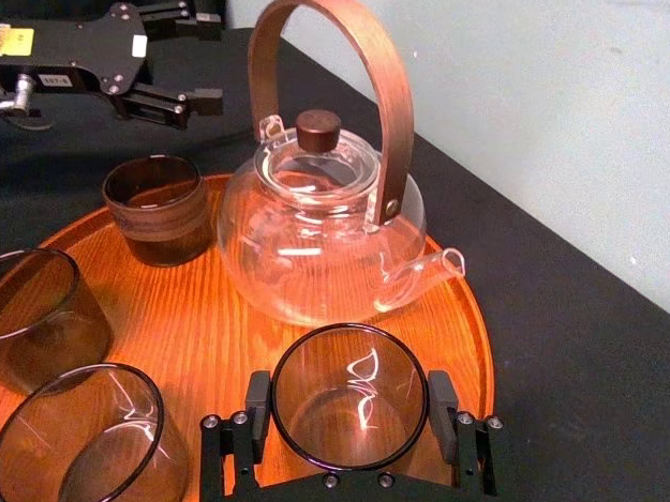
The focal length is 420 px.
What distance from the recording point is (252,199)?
260mm

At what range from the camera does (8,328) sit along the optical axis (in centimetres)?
26.2

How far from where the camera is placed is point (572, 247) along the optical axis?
1.142 ft

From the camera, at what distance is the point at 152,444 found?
169mm

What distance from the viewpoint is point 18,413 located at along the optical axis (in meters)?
0.18

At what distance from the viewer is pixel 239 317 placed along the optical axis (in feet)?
0.95

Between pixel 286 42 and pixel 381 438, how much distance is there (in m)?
0.68

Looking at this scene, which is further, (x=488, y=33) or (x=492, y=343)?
(x=488, y=33)

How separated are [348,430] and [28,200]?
0.36m

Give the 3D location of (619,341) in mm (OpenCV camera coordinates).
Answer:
(191, 61, 280)

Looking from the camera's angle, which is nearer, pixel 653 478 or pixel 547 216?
pixel 653 478

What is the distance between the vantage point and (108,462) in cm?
21.7

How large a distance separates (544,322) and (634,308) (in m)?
0.07

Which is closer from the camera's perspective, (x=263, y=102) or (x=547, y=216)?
(x=263, y=102)

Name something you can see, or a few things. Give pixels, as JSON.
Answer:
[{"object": "smoky clear glass", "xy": [348, 397]}]

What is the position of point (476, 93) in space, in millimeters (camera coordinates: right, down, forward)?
(133, -148, 397)

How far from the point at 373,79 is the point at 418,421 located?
5.80 inches

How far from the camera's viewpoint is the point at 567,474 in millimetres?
219
